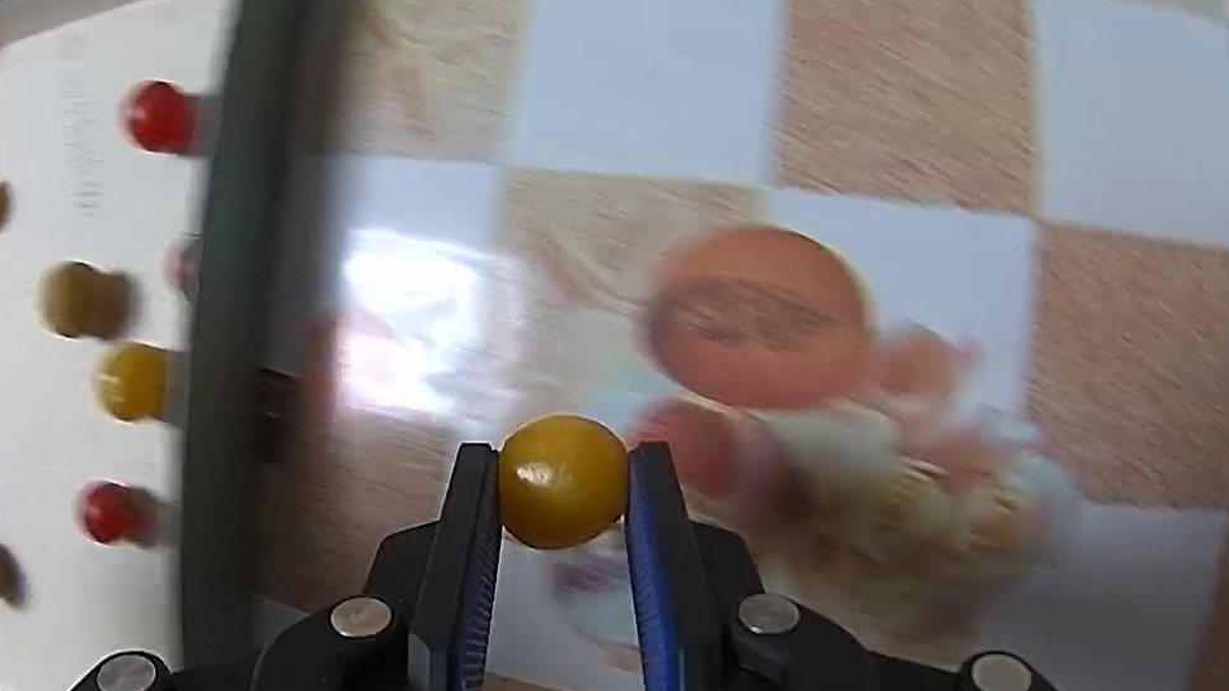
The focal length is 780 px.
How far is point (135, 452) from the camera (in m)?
0.21
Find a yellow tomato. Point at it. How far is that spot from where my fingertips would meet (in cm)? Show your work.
Where the fingertips would meet: pixel (565, 488), depth ≈ 12.9 cm
Yellow tomato: pixel (560, 463), depth ≈ 11.4 cm
Ahead = object depth - fingertip depth = 11.4 - 12.9 = -1.5 cm
Right of the fingertips ≈ -0.1 cm
Down from the fingertips ≈ -0.8 cm
Straight-line distance = sqrt(ahead^2 + right^2 + down^2) = sqrt((-1.5)^2 + (-0.1)^2 + (-0.8)^2) = 1.7 cm
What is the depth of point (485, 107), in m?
0.20
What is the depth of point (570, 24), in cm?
19.5
